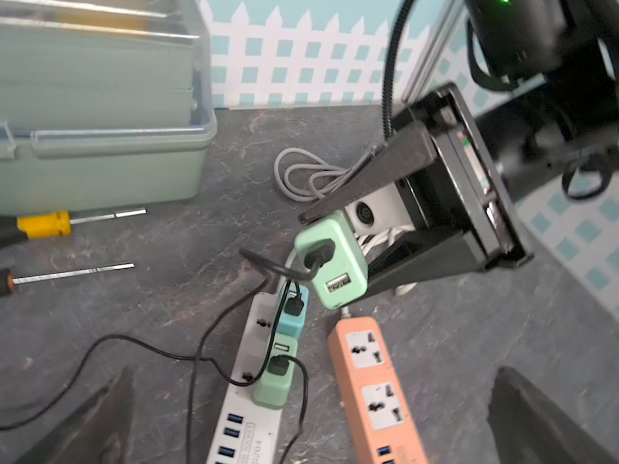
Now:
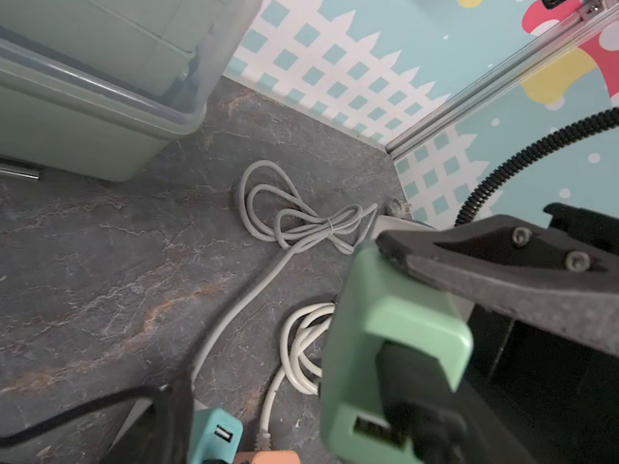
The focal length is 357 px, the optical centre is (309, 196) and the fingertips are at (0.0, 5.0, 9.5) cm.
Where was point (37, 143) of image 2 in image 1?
[137, 188]
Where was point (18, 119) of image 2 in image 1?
[122, 174]
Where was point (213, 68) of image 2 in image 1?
[206, 91]
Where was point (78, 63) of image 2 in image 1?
[137, 125]
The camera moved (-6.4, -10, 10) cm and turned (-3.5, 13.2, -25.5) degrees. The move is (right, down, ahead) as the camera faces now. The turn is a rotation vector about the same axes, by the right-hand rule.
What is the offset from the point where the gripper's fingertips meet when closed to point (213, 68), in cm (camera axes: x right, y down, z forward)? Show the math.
Match in image 1: (206, 91)
Lens distortion: small
Without the rotation = (206, 91) rotated by (3.5, -13.2, 25.5) degrees = (177, 0)
Parallax in y = 0 - 68 = -68 px
Pixels from centre = 0 - 196 = -196 px
Depth = (focal length * move down - pixels from centre * move ahead) / parallax = (357 * (-10) - (-196) * 10) / (-68) = (-3570 - (-1960)) / (-68) = -1610 / (-68) = 23.7 cm
Right of the camera ≈ -6.4 cm
Down from the camera ≈ -7.9 cm
From the fingertips = (right, down, depth) - fingertips = (-6.4, -7.9, 23.7) - (0.0, 5.0, 9.5) = (-6.4, -12.9, 14.2) cm
Would the fingertips close on that exact spot? no
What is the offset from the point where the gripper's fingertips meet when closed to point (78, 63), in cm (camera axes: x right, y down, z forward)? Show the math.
Match in image 1: (137, 125)
Lens distortion: small
Without the rotation = (137, 125) rotated by (3.5, -13.2, 25.5) degrees = (83, -8)
Parallax in y = -8 - 63 = -71 px
Pixels from centre = -8 - 196 = -204 px
Depth = (focal length * move down - pixels from centre * move ahead) / parallax = (357 * (-10) - (-204) * 10) / (-71) = (-3570 - (-2040)) / (-71) = -1530 / (-71) = 21.5 cm
Right of the camera ≈ -14.0 cm
Down from the camera ≈ -7.5 cm
From the fingertips = (right, down, depth) - fingertips = (-14.0, -7.5, 21.5) - (0.0, 5.0, 9.5) = (-14.0, -12.5, 12.0) cm
Would the fingertips close on that exact spot? no
